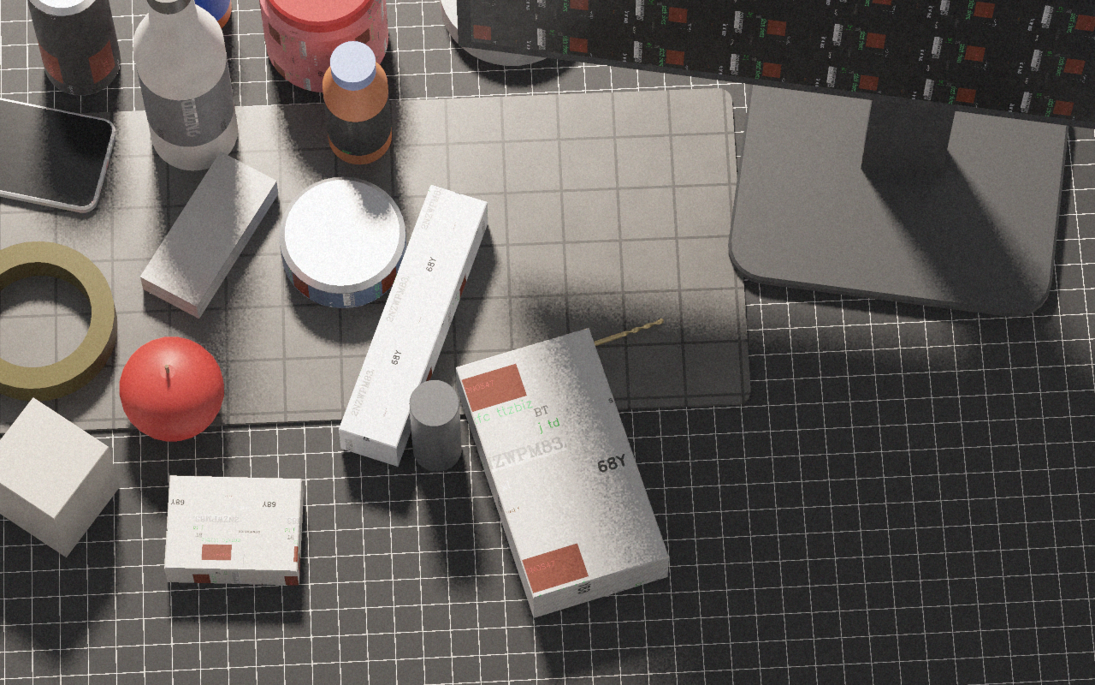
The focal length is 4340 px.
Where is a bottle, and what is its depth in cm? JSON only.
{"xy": [357, 104], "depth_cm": 288.9}
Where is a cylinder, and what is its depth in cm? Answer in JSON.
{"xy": [435, 425], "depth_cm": 281.4}
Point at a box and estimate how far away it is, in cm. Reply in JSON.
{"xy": [233, 530], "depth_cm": 284.8}
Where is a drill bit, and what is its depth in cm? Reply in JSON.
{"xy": [626, 333], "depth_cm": 292.5}
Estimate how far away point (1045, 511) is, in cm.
288.4
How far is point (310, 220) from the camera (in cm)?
291.9
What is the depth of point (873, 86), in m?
2.81
